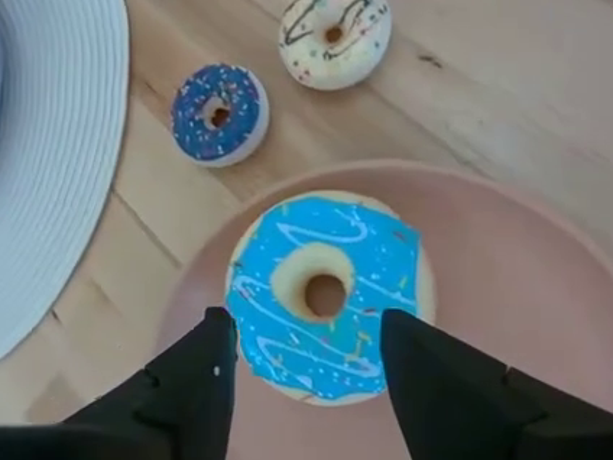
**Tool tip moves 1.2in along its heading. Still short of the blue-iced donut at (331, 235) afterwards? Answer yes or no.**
Yes

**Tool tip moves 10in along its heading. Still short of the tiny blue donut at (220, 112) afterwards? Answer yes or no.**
No

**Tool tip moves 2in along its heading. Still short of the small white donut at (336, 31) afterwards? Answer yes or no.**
Yes

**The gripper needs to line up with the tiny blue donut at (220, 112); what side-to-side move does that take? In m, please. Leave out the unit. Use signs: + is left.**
0.032

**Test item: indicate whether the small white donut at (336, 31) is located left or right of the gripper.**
right

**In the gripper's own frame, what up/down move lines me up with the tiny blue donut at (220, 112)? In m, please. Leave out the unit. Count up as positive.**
0.036

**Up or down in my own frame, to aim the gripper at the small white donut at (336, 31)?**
up

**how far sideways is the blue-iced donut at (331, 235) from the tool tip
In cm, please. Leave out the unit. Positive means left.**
-1.4

